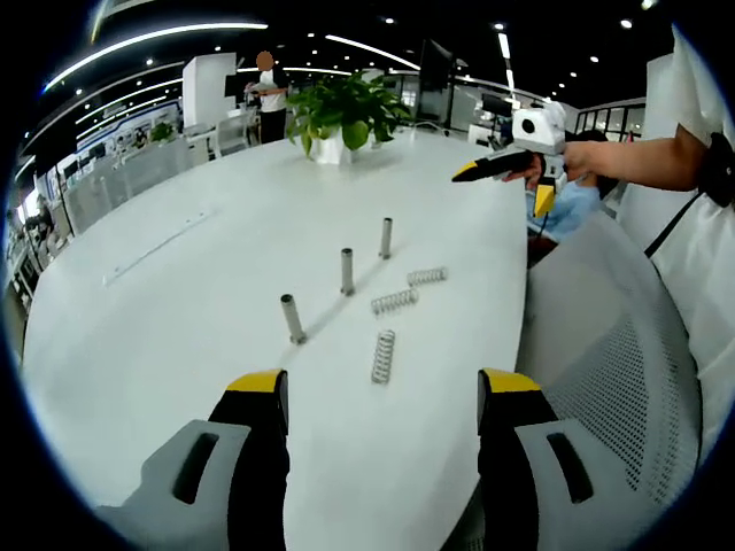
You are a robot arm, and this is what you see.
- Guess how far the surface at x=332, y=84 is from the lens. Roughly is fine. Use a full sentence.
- The z-distance from the camera to the surface at x=332, y=84 is 21 inches.
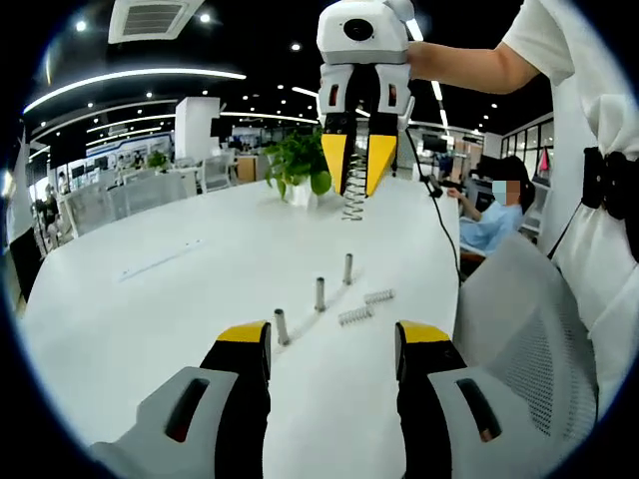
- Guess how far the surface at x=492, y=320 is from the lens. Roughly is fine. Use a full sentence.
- The z-distance from the camera to the surface at x=492, y=320 is 9 inches.
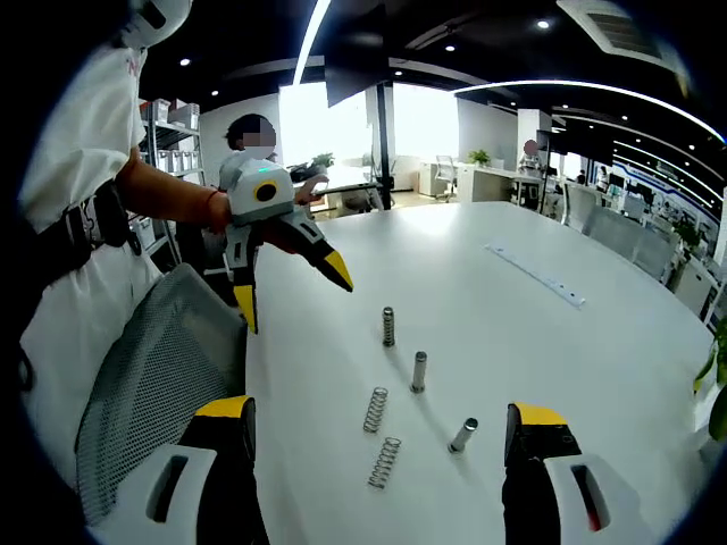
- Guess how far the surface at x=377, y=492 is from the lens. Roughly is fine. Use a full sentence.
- The z-distance from the camera to the surface at x=377, y=492 is 6 inches.
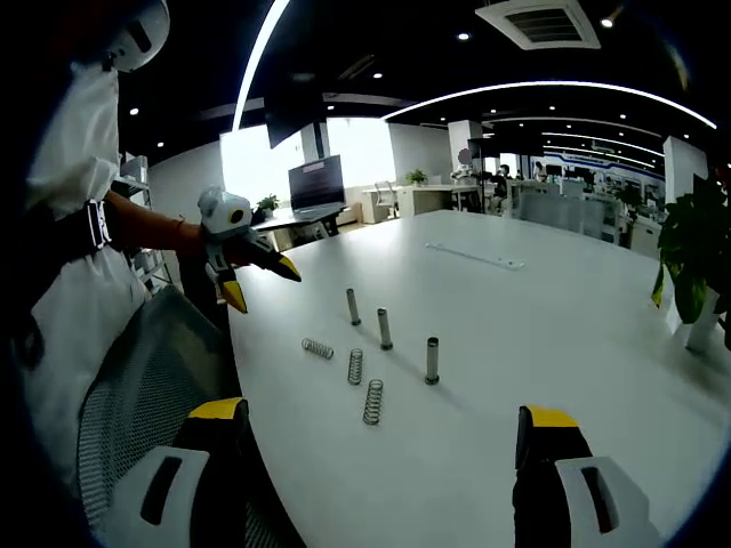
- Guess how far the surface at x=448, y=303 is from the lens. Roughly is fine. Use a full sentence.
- The z-distance from the camera to the surface at x=448, y=303 is 16 inches.
